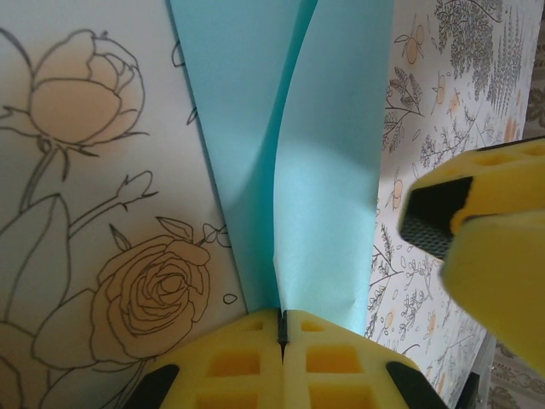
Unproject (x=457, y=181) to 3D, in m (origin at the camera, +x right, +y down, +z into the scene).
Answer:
(0.046, -0.006, 0.083)

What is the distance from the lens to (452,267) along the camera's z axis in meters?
0.060

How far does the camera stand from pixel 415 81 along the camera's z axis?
15.0 cm

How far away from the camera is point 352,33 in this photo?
99mm

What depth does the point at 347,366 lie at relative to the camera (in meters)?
0.071

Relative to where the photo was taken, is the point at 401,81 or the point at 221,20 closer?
the point at 221,20

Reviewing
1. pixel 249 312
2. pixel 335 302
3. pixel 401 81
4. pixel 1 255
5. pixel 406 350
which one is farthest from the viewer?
pixel 406 350

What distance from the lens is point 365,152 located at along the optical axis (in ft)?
0.368

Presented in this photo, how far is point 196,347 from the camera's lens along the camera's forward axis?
2.77 inches

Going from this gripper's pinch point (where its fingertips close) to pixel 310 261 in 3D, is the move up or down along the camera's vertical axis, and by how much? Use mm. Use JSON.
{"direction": "up", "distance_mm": 17}

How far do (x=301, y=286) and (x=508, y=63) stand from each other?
338mm

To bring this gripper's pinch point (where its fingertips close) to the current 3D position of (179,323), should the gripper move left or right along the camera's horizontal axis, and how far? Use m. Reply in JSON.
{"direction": "left", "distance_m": 0.023}

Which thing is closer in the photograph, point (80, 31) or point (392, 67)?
point (80, 31)

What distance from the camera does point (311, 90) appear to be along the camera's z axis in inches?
3.56

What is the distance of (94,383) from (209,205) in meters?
0.040

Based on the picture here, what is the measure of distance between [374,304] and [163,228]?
0.118 meters

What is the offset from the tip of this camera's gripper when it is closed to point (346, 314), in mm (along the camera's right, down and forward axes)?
(24, 5, 25)

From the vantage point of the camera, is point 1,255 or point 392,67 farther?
point 392,67

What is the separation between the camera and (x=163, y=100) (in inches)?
2.45

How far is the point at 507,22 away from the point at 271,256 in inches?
12.54

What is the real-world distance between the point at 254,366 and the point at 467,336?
398mm

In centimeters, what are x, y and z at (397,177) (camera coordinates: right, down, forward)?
(5.5, -1.2, 15.1)

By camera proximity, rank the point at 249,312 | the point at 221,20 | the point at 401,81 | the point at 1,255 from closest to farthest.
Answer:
the point at 1,255, the point at 221,20, the point at 249,312, the point at 401,81

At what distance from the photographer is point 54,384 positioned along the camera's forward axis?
0.181ft

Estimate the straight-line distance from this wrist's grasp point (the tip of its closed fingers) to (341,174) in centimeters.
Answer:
4.9

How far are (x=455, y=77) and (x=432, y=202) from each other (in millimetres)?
147

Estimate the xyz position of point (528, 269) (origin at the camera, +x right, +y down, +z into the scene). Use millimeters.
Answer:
(39, 10, 51)
